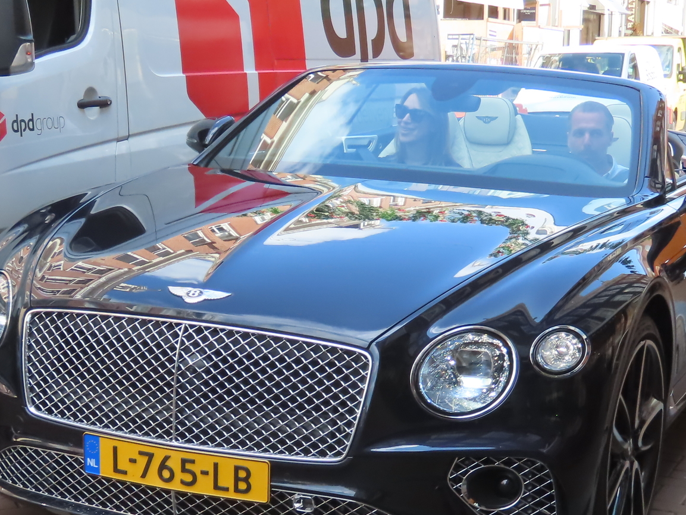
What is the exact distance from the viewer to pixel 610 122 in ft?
17.5

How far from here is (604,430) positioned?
3.96 meters

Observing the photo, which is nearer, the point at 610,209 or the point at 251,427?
the point at 251,427

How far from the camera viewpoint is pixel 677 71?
24590mm

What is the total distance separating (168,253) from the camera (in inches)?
170

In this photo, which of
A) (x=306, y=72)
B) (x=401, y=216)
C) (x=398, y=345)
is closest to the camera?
(x=398, y=345)

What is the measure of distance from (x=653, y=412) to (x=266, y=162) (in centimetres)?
168

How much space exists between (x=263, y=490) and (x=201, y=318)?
1.61 ft

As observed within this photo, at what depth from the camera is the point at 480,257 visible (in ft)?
13.8

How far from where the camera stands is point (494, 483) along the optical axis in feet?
12.6

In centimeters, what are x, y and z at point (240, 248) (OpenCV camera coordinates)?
(-30, -3, 428)

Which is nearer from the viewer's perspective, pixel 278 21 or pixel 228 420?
pixel 228 420

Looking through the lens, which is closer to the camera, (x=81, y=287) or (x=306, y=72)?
(x=81, y=287)

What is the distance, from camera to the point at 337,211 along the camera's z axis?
4.67 meters

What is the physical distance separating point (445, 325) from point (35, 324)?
1195mm

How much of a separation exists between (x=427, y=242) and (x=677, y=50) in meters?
21.9

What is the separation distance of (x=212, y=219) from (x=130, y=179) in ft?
4.00

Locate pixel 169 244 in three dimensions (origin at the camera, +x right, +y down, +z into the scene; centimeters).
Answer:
(-52, -4, 439)

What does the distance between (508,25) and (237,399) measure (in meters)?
32.1

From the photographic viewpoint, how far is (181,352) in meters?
3.93

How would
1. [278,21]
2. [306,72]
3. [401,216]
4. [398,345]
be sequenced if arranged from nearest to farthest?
[398,345] < [401,216] < [306,72] < [278,21]

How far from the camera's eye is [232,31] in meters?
7.73

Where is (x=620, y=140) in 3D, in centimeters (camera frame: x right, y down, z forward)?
(99, -41, 529)
